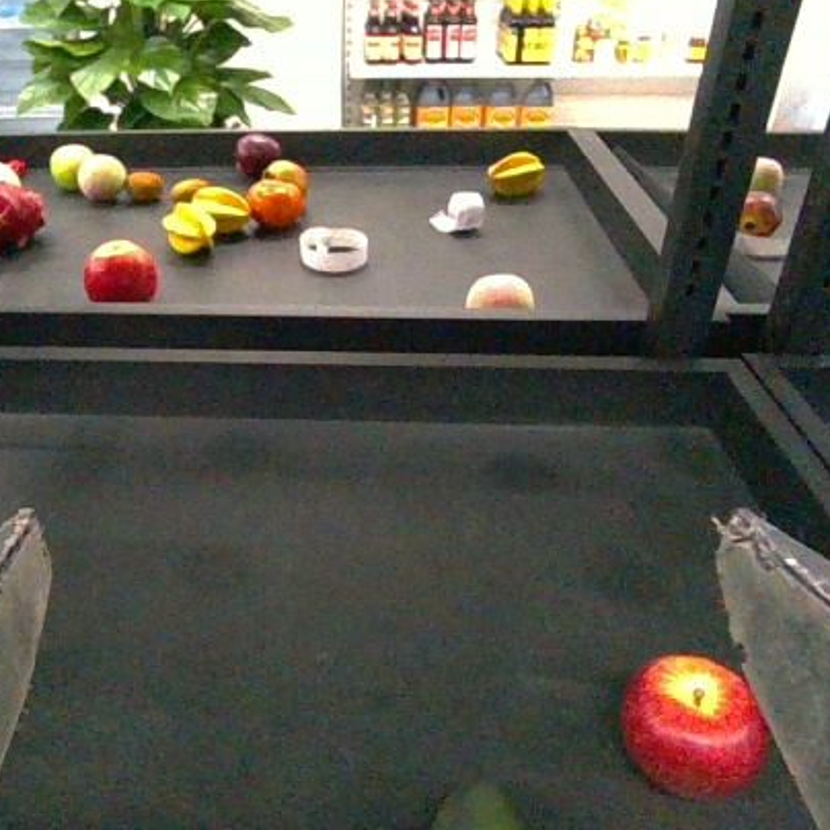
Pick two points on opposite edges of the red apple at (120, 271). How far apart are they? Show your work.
True size ~ 9.1 cm
Edge pixels: (85, 271), (157, 271)
Size in pixels = 157 - 85 = 72 px
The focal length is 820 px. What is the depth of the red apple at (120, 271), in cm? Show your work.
Distance from the camera = focal length * true size / size in pixels = 820 * 9.1 / 72 = 103.6 cm
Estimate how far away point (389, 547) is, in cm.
69.7
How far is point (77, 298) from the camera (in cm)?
110.4
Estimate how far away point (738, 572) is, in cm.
9.6
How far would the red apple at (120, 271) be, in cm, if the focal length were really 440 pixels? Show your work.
Distance from the camera = focal length * true size / size in pixels = 440 * 9.1 / 72 = 55.6 cm
